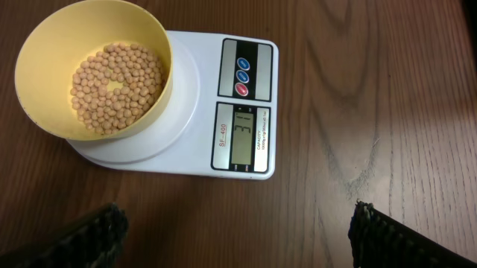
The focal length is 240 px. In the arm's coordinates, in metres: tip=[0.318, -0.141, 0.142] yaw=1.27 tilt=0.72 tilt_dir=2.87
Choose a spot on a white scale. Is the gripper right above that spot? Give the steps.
White scale: at (209, 138)
Spot straight below the gripper: (242, 207)
Error right in the picture ≈ -0.032 m
Error up in the picture ≈ 0.066 m
Picture right, in the arm's axes = (cos(yaw), sin(yaw)) = (cos(1.27), sin(1.27)) = (0.296, 0.955)
Picture up, in the arm's axes = (-sin(yaw), cos(yaw)) = (-0.955, 0.296)
Move = error right * picture right + error up * picture up = -0.032 * (0.296, 0.955) + 0.066 * (-0.955, 0.296) = (-0.073, -0.011) m
New position = tip + move = (0.318, -0.141) + (-0.073, -0.011) = (0.245, -0.152) m
Distance to move = sqrt((-0.073)^2 + (-0.011)^2) = 0.074 m
Lined up (within 0.02 m)? 0.074 >= 0.02, so no
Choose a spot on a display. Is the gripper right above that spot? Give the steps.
Display: at (242, 137)
Spot straight below the gripper: (242, 207)
Error right in the picture ≈ -0.001 m
Error up in the picture ≈ 0.067 m
Picture right, in the arm's axes = (cos(yaw), sin(yaw)) = (cos(1.27), sin(1.27)) = (0.296, 0.955)
Picture up, in the arm's axes = (-sin(yaw), cos(yaw)) = (-0.955, 0.296)
Move = error right * picture right + error up * picture up = -0.001 * (0.296, 0.955) + 0.067 * (-0.955, 0.296) = (-0.064, 0.019) m
New position = tip + move = (0.318, -0.141) + (-0.064, 0.019) = (0.254, -0.122) m
Distance to move = sqrt((-0.064)^2 + 0.019^2) = 0.067 m
Lined up (within 0.02 m)? 0.067 >= 0.02, so no
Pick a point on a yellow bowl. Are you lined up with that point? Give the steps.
Yellow bowl: at (93, 23)
Spot straight below the gripper: (242, 207)
Error right in the picture ≈ -0.132 m
Error up in the picture ≈ 0.157 m
Picture right, in the arm's axes = (cos(yaw), sin(yaw)) = (cos(1.27), sin(1.27)) = (0.296, 0.955)
Picture up, in the arm's axes = (-sin(yaw), cos(yaw)) = (-0.955, 0.296)
Move = error right * picture right + error up * picture up = -0.132 * (0.296, 0.955) + 0.157 * (-0.955, 0.296) = (-0.189, -0.080) m
New position = tip + move = (0.318, -0.141) + (-0.189, -0.080) = (0.129, -0.221) m
Distance to move = sqrt((-0.189)^2 + (-0.080)^2) = 0.205 m
Lined up (within 0.02 m)? 0.205 >= 0.02, so no
